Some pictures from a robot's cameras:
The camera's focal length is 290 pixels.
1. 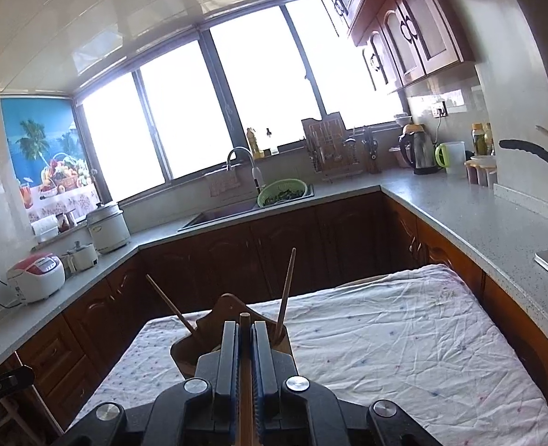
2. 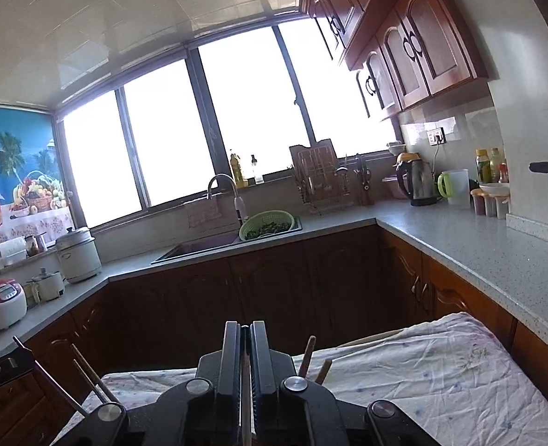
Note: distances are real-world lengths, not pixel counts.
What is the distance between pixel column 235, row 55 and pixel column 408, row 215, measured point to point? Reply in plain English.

They're about 5.5 feet apart.

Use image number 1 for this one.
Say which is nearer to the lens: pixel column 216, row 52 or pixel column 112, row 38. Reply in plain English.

Pixel column 112, row 38 is nearer the lens.

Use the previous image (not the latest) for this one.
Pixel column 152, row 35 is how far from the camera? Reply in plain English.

Estimated at 5.9 feet.

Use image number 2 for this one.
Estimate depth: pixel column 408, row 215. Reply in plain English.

Approximately 3.7 feet.

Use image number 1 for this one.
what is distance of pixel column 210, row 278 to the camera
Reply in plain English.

Around 5.3 feet.

